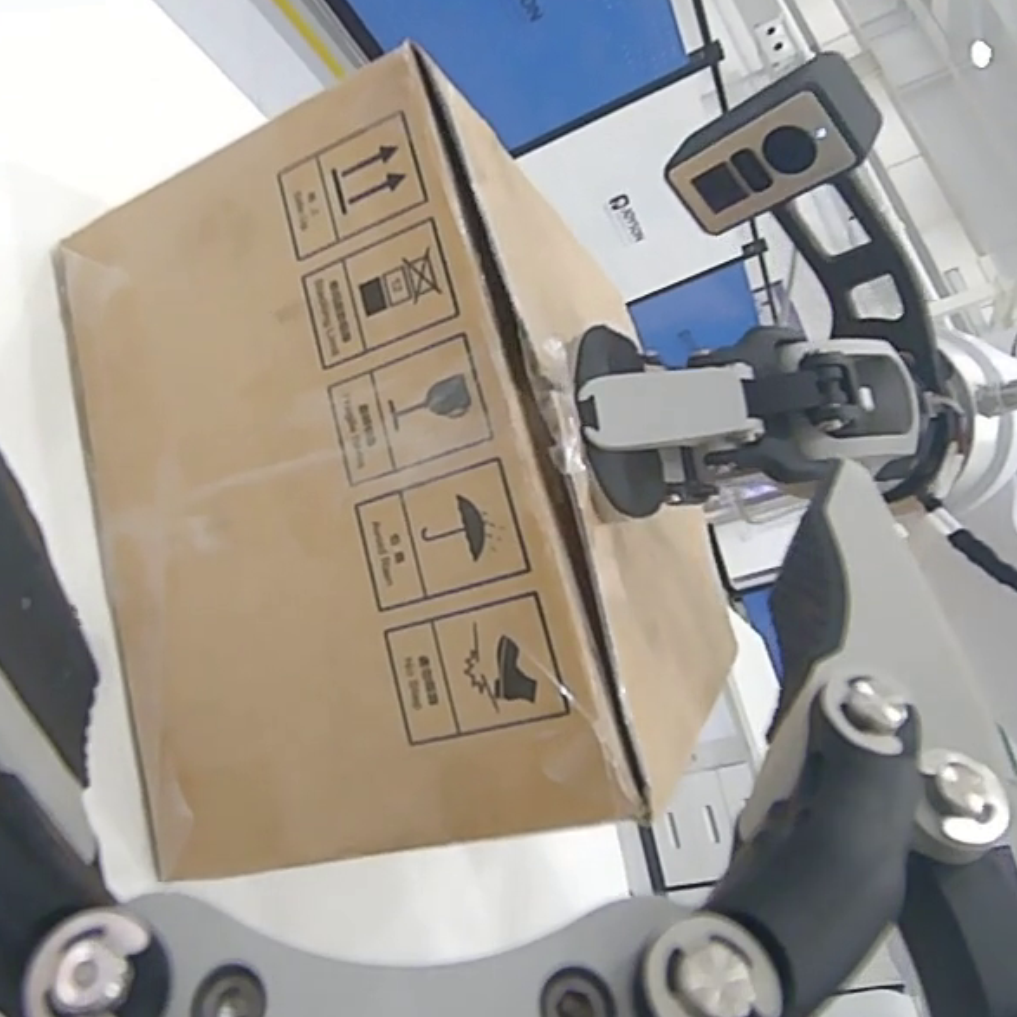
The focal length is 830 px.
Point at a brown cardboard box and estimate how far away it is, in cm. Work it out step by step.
Location: (387, 631)
Endpoints: (327, 92), (460, 839)
Size in the image = √((460 - 327)² + (839 - 92)²) = 759 px
True size ≈ 24.1 cm
Depth = focal length × true size / size in the image = 830 × 24.1 / 759 = 26.4 cm
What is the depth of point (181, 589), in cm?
27.6
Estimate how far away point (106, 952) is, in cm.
6.0
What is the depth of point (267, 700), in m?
0.258
